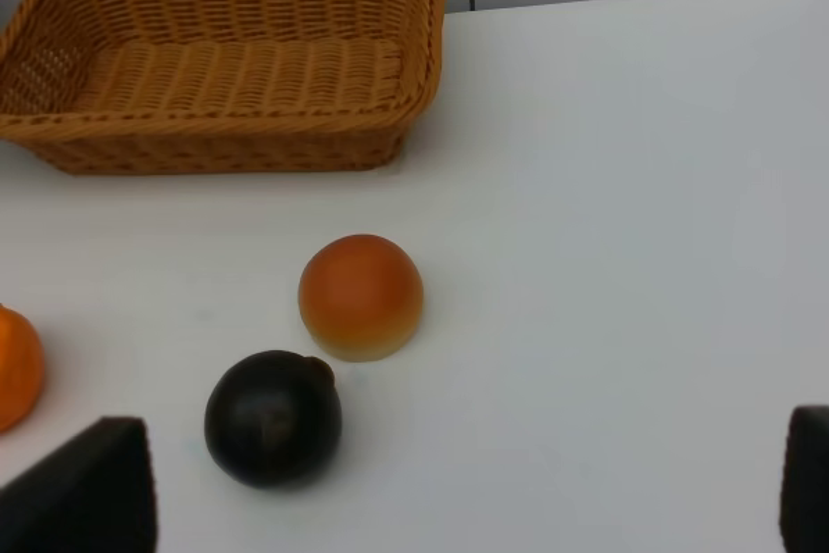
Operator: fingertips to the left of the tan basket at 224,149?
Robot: no
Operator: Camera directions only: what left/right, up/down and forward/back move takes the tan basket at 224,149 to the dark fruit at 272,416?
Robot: right by 2.4 inches; down by 5.2 inches; back by 6.1 inches
